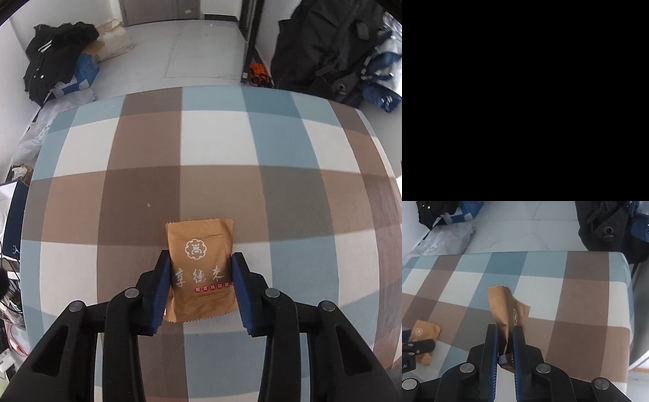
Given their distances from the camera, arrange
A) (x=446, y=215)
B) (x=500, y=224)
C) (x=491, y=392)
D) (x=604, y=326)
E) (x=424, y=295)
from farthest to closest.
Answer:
(x=446, y=215), (x=500, y=224), (x=424, y=295), (x=604, y=326), (x=491, y=392)

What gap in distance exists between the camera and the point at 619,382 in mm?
167

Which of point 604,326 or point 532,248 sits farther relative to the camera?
point 532,248

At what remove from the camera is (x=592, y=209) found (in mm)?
300

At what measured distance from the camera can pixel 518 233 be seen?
3.396 ft

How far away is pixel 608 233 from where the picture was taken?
0.927 ft

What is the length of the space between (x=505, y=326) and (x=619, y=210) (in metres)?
0.266

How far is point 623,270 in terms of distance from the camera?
0.235 metres

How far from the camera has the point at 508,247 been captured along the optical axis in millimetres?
983

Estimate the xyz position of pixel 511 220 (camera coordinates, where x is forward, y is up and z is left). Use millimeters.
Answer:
(1131, 521, 87)

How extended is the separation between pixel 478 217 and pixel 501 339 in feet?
4.403

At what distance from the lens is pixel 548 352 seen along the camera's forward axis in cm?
20.8

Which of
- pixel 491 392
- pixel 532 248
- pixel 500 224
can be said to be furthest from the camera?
pixel 500 224

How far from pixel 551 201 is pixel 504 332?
1261mm

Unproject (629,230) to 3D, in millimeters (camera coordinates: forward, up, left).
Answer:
(266, 112, -178)

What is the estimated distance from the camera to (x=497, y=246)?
101.2 centimetres

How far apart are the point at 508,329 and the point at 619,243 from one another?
26.6cm

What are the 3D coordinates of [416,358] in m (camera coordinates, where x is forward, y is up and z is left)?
(0.229, -0.085, 0.151)

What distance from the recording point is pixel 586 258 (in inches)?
10.33

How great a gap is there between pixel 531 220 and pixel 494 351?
3.647 feet

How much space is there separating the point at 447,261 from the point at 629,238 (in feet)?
1.121

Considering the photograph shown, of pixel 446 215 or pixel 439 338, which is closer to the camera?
pixel 439 338

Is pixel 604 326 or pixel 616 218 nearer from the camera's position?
pixel 604 326
